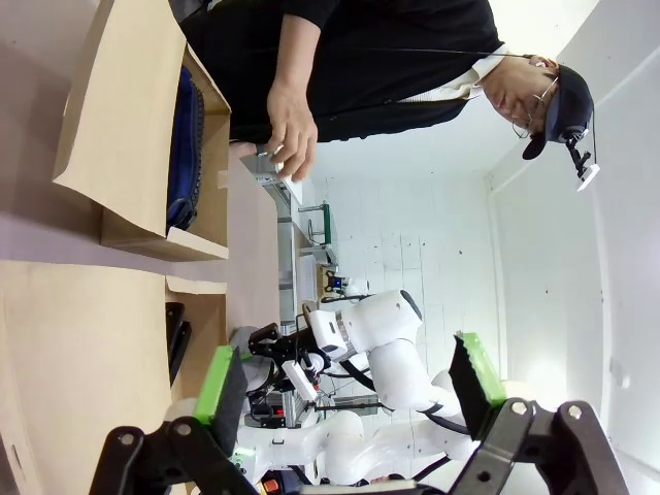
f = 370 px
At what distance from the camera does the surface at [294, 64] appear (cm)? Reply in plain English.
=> The surface at [294, 64] lies at roughly 51.9cm from the camera.
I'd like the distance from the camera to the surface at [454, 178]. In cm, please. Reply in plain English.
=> The camera sees the surface at [454, 178] at a depth of 375.9cm.
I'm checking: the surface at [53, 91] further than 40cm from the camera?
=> no
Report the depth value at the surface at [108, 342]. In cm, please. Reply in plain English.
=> The range from the camera to the surface at [108, 342] is 24.2cm.
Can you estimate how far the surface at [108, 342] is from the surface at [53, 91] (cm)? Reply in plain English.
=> A straight line from the surface at [53, 91] to the surface at [108, 342] would be 23.8cm long.
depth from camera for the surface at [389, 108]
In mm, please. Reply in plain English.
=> The surface at [389, 108] is at a depth of 675mm.
